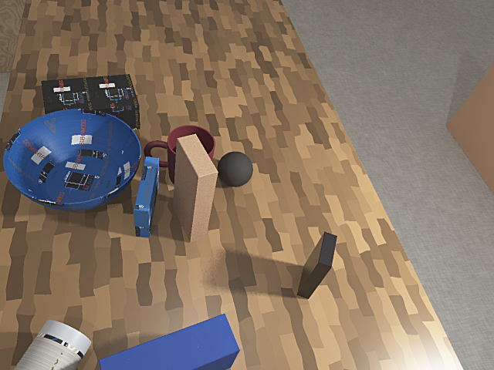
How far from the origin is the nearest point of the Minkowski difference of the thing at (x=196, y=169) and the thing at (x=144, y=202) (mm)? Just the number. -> 26
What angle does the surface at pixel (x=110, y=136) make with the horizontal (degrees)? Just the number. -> 59
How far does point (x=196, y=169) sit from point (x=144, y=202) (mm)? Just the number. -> 102
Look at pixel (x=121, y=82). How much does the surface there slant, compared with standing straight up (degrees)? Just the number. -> 90
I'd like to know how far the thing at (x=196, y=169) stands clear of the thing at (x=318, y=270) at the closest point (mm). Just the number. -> 147
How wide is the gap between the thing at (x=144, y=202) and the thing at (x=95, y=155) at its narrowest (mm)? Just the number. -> 6
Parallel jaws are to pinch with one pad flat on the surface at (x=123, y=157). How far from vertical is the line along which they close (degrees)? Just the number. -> 53
